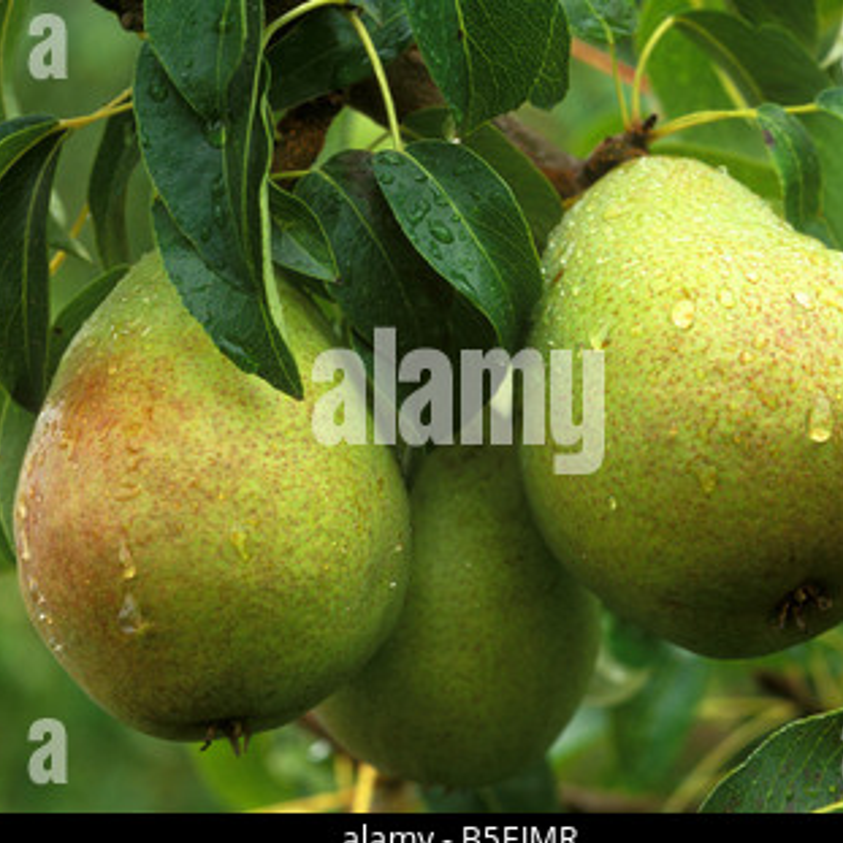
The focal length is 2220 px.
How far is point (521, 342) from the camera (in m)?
0.424
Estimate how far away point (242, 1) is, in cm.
37.7
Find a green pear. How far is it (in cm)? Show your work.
Location: (727, 413)
Edges: (651, 158), (798, 641)
Size in pixels = sqrt((798 - 651)**2 + (641 - 158)**2) = 505 px
Physical size ~ 8.9 cm
Distance = focal length * physical size / size in pixels = 2220 * 8.9 / 505 = 39.1 cm
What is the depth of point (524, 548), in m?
0.443
